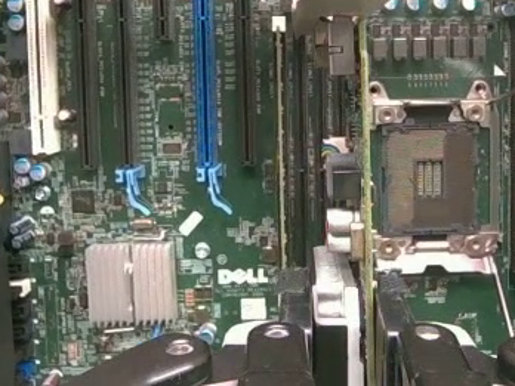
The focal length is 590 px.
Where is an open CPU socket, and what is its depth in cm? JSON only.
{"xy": [426, 178], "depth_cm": 30.8}
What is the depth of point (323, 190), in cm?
30.4
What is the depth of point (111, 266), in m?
0.30
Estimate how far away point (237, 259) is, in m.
0.31
